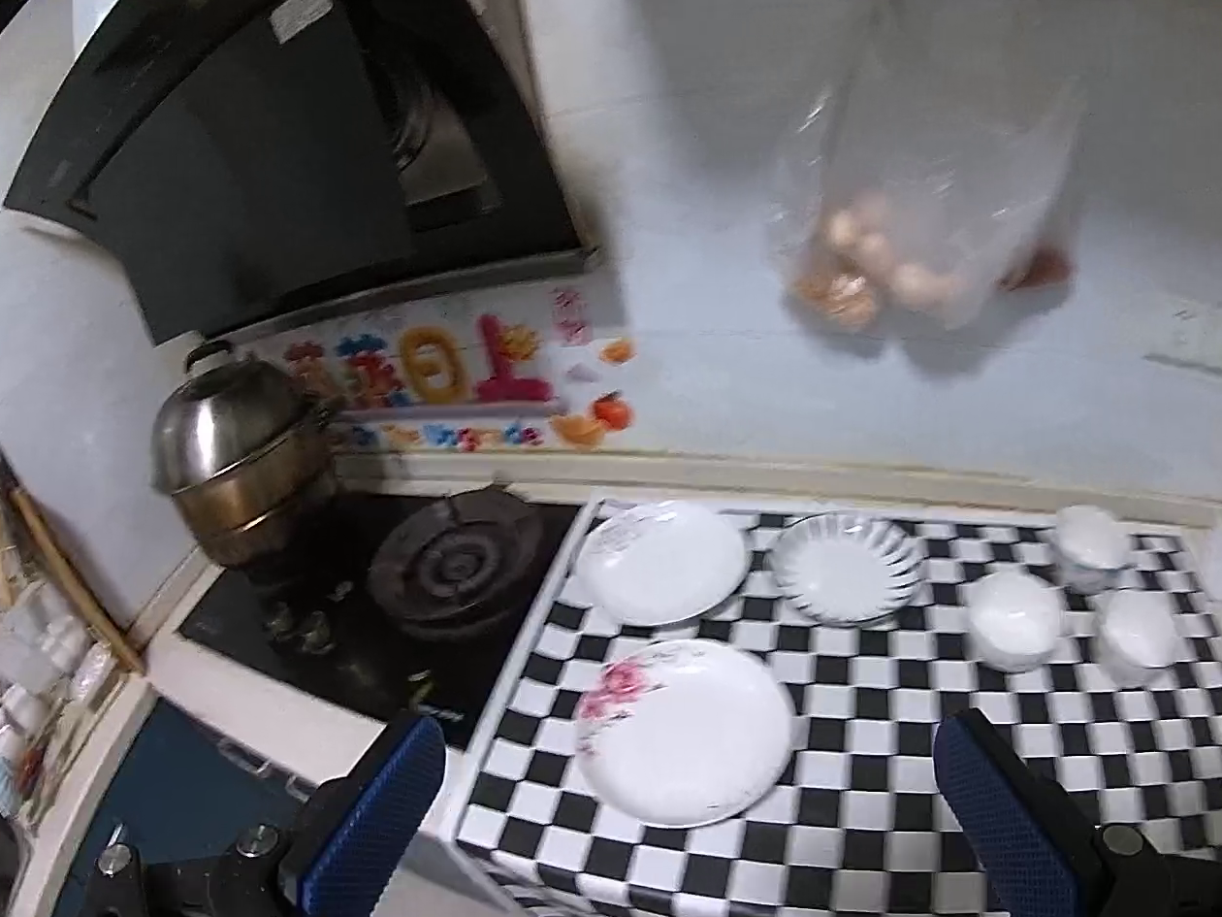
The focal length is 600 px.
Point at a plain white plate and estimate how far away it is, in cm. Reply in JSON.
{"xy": [662, 562], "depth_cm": 75.4}
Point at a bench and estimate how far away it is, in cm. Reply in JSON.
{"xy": [879, 851], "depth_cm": 44.6}
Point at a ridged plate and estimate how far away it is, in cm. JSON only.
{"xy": [847, 567], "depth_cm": 71.2}
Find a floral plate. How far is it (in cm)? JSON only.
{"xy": [685, 744], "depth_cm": 55.3}
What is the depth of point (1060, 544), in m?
0.611
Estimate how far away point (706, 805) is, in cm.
49.9
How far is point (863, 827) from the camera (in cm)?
46.7
